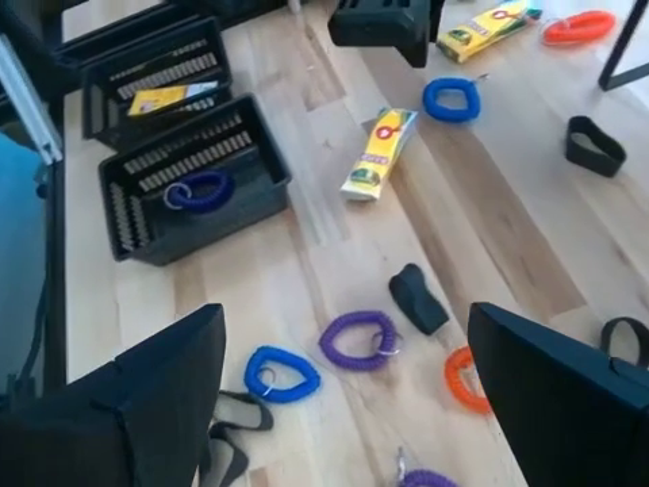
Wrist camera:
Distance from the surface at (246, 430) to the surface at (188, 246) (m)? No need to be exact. Approximately 0.16 m
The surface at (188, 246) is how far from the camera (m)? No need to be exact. Approximately 0.38 m
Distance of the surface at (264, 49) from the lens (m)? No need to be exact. Approximately 0.51 m
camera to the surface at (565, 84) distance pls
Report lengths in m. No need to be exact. Approximately 0.40 m
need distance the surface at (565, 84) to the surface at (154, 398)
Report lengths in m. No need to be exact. Approximately 0.45 m
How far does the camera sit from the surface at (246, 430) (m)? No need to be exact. Approximately 0.32 m
